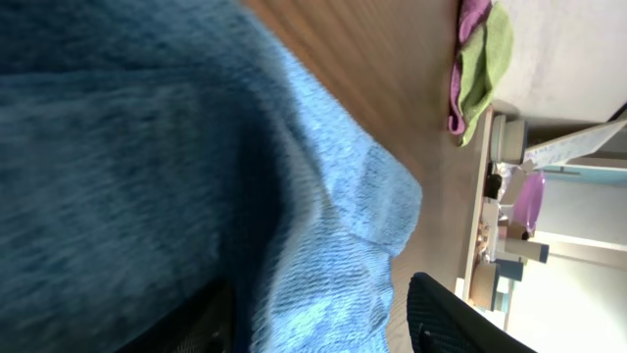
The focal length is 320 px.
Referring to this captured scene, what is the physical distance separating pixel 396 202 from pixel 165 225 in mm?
174

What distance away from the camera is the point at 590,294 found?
9.073ft

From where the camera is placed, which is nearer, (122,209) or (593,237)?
(122,209)

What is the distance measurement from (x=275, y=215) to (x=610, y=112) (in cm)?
140.9

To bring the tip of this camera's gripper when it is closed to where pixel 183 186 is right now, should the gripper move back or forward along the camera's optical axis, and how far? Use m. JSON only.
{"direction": "back", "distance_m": 0.018}

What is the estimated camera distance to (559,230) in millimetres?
2651

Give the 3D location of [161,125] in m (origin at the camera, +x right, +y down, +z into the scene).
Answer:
(-0.034, -0.012, 0.070)

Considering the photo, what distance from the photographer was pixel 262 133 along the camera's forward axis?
8.8 cm

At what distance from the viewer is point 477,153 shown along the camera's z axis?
111.9 centimetres

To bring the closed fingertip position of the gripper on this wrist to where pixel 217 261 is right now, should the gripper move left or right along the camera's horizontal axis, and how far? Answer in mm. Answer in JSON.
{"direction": "left", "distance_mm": 26}

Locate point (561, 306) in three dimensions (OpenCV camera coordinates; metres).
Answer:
(2.230, 1.169, 2.851)

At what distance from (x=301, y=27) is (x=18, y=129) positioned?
111mm

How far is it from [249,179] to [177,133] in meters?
0.025

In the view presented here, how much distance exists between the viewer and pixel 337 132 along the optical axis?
5.12 inches

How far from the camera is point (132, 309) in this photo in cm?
6.8

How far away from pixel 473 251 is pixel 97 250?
1203 mm

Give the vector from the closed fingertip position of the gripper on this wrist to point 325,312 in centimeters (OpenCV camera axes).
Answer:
(0.5, 1.8, 2.6)

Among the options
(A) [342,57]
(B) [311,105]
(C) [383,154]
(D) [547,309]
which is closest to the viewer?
(B) [311,105]

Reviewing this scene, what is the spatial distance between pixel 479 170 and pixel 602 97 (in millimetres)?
403

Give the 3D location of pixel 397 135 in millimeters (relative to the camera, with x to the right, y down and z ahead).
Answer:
(67, -34, 264)

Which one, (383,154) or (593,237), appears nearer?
(383,154)

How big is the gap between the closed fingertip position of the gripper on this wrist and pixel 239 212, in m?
0.032

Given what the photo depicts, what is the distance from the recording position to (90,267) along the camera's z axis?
6.0 cm

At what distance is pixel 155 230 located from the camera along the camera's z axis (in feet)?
0.234

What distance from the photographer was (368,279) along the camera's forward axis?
145 millimetres

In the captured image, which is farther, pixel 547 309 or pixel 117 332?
pixel 547 309

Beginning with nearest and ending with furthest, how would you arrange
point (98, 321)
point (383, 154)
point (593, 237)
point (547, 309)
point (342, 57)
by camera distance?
point (98, 321) → point (342, 57) → point (383, 154) → point (593, 237) → point (547, 309)
